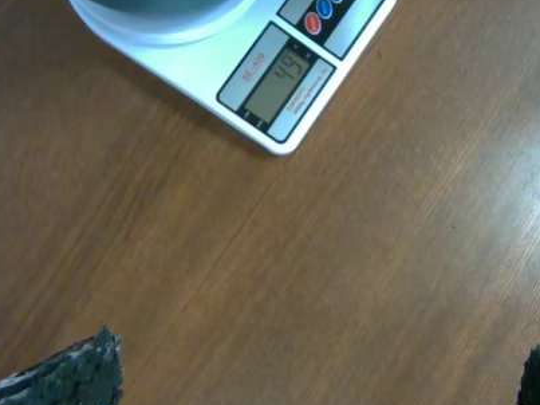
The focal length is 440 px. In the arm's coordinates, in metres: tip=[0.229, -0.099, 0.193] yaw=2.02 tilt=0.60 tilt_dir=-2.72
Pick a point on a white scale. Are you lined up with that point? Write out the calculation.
White scale: at (257, 56)
Where the gripper would land, going straight down: (319, 302)
Error right in the image ≈ -0.045 m
Error up in the image ≈ 0.166 m
Image right, in the arm's axes = (cos(yaw), sin(yaw)) = (cos(2.02), sin(2.02)) = (-0.434, 0.901)
Image up, in the arm's axes = (-sin(yaw), cos(yaw)) = (-0.901, -0.434)
Move = error right · image right + error up · image up = -0.045 · (-0.434, 0.901) + 0.166 · (-0.901, -0.434) = (-0.130, -0.113) m
Target = tip + move = (0.229, -0.099) + (-0.130, -0.113) = (0.099, -0.212) m
Distance to move = √((-0.130)² + (-0.113)²) = 0.172 m
Lined up (within 0.02 m)? 0.172 ≥ 0.02, so no
